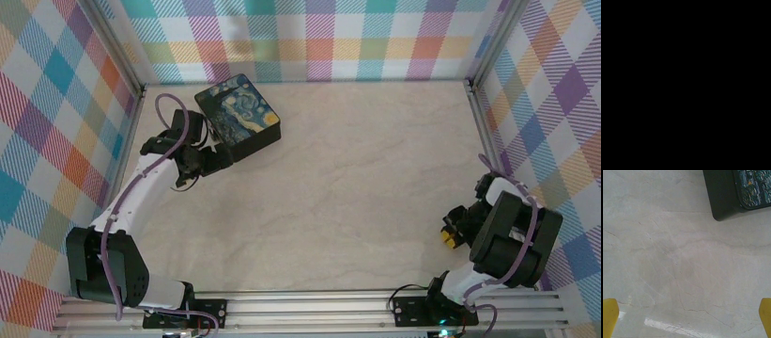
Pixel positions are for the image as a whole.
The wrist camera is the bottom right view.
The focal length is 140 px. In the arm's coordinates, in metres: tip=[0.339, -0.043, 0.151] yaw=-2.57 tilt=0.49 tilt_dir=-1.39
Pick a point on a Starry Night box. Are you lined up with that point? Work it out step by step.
Starry Night box: pixel (747, 191)
Going straight down, the gripper lands at: (671, 275)
Gap right in the image ≈ 0.072 m
Gap up in the image ≈ 0.100 m
Image right, in the arm's axes = (cos(yaw), sin(yaw)) = (cos(-2.57), sin(-2.57)) = (-0.841, -0.541)
Image up, in the arm's axes = (-sin(yaw), cos(yaw)) = (0.541, -0.841)
Move = gap right · image right + gap up · image up = 0.072 · (-0.841, -0.541) + 0.100 · (0.541, -0.841) = (-0.006, -0.123) m
Target = tip + move = (0.339, -0.043) + (-0.006, -0.123) = (0.333, -0.166) m
Length of the move = √((-0.006)² + (-0.123)²) = 0.123 m
Lined up (within 0.02 m)? 0.123 ≥ 0.02, so no
